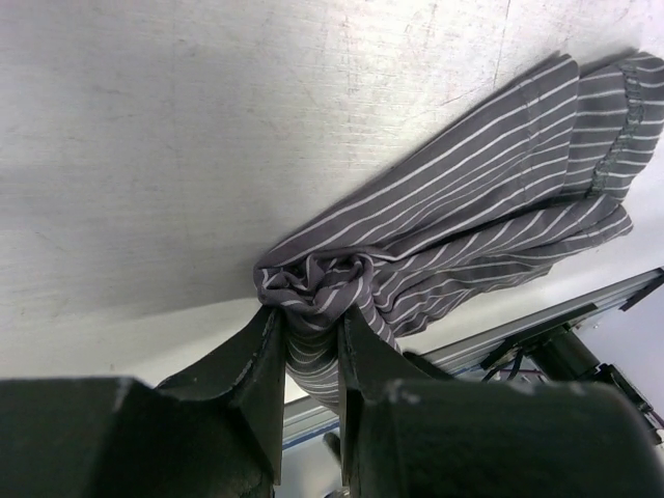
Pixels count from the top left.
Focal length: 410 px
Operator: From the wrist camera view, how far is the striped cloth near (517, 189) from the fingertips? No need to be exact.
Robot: Approximately 9 cm
